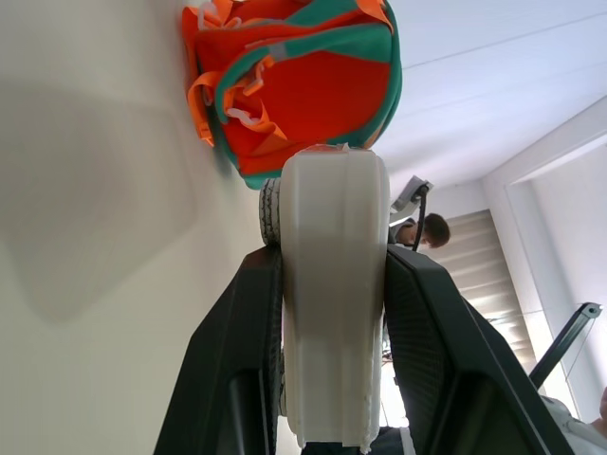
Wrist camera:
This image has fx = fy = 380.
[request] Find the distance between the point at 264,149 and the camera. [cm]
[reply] 28.9 cm
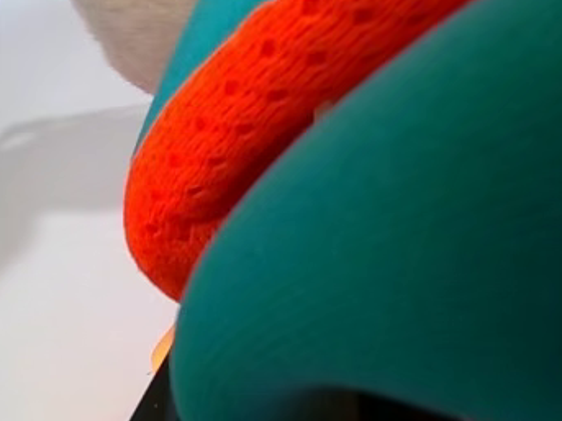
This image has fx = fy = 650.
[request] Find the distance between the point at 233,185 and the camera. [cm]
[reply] 6.1 cm
